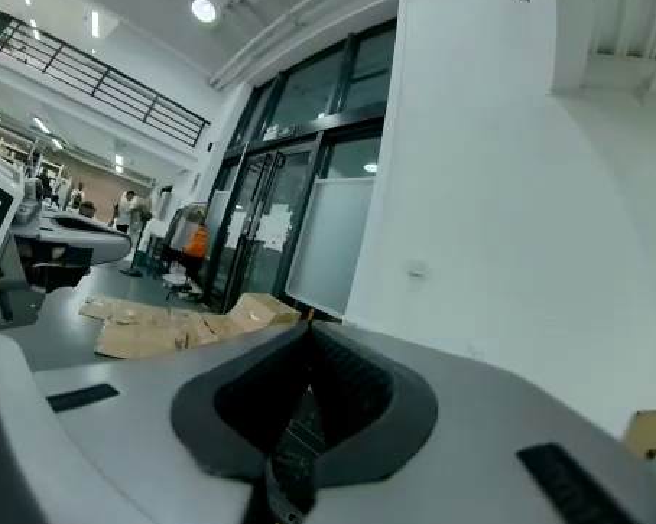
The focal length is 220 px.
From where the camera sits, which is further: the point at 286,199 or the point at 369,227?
the point at 286,199

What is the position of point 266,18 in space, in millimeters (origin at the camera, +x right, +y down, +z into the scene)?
(-1080, -4392, 2350)

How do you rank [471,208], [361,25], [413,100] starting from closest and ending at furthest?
[471,208] → [413,100] → [361,25]

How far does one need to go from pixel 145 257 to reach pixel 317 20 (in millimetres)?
5339

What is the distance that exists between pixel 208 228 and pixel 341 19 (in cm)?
397.8

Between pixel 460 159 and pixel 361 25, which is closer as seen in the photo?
pixel 460 159

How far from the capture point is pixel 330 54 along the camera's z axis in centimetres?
254.9

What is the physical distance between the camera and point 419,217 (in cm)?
120.6

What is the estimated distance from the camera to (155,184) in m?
4.40

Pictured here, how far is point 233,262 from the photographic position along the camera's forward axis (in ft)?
9.06

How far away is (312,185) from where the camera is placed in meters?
2.19

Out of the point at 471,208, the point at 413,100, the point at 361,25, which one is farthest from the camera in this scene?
the point at 361,25

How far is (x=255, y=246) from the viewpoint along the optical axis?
8.644ft

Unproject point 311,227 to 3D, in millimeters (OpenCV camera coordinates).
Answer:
(-166, -344, 2154)

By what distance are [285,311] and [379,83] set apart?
260.3cm

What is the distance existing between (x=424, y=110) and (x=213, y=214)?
348.3 centimetres

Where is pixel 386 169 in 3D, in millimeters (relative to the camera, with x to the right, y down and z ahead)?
(401, -606, 1346)

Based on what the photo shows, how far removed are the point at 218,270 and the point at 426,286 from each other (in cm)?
290.8

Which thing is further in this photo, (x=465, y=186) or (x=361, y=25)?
(x=361, y=25)

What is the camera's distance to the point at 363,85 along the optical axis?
2.08 meters

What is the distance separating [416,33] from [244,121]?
11.926ft

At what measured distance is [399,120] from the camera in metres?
1.33

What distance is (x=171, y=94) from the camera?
3.15 metres
